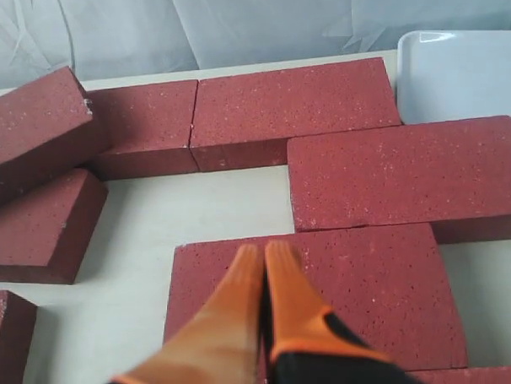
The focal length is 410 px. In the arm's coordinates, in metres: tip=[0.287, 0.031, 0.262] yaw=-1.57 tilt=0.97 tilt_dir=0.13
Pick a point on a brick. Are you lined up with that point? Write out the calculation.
Brick: at (248, 114)
Where the gripper would land if lowered vertically: (319, 381)
Gap right in the picture ≈ -0.066 m
Gap up in the picture ≈ 0.283 m
Picture right, in the arm's axes = (cos(yaw), sin(yaw)) = (cos(-1.57), sin(-1.57)) = (0.001, -1.000)
Picture up, in the arm's axes = (-sin(yaw), cos(yaw)) = (1.000, 0.001)
Move = gap right × picture right + gap up × picture up = -0.066 × (0.001, -1.000) + 0.283 × (1.000, 0.001) = (0.283, 0.066) m
Target = tip + move = (0.287, 0.031) + (0.283, 0.066) = (0.570, 0.097) m
Distance to move = √(0.283² + 0.066²) = 0.291 m
Lined up (within 0.02 m)? 0.291 ≥ 0.02, so no
